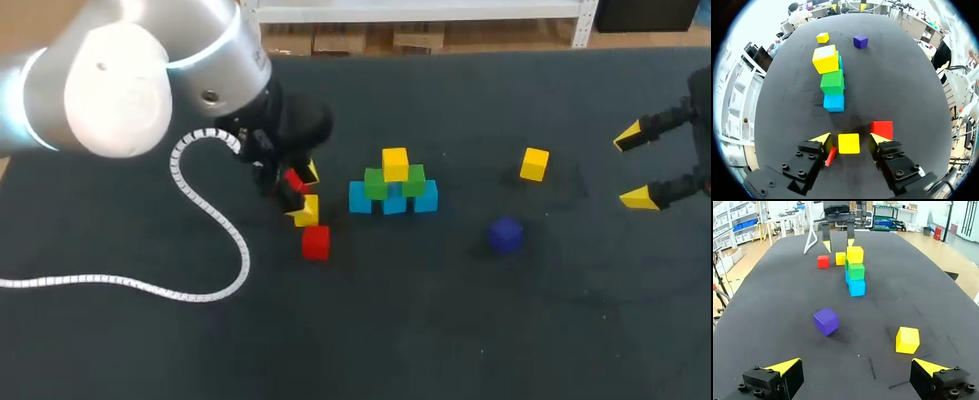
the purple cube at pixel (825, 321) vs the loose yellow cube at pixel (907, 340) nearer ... loose yellow cube
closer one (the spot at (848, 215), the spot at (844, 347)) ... spot at (844, 347)
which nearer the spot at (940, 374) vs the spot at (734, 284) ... spot at (940, 374)
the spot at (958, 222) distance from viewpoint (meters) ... 2.75
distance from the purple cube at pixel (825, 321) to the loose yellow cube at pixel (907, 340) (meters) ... 0.13
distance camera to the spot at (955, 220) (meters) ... 2.85
